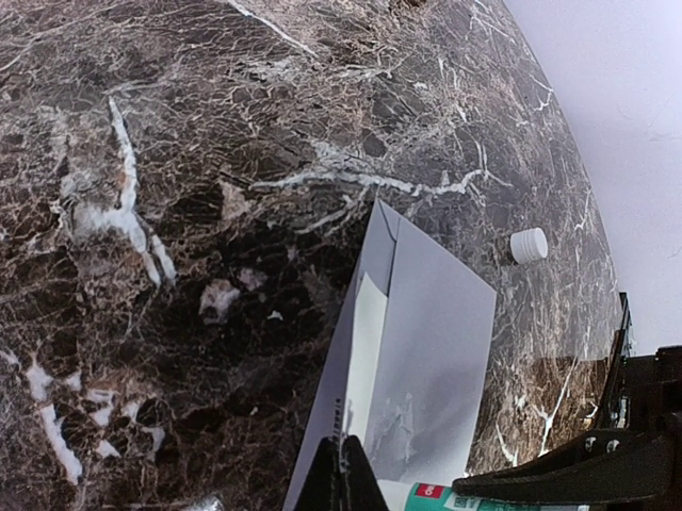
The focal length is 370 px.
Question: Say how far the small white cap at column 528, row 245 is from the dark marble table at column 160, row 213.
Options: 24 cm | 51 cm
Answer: 24 cm

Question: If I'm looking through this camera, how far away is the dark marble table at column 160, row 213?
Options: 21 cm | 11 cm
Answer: 11 cm

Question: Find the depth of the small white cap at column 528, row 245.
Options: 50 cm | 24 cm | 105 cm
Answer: 24 cm

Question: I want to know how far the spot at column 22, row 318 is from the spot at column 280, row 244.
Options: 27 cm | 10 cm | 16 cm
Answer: 10 cm

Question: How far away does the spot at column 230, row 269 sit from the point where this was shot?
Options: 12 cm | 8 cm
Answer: 12 cm

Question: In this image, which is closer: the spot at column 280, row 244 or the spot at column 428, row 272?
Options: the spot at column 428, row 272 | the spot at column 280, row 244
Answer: the spot at column 280, row 244

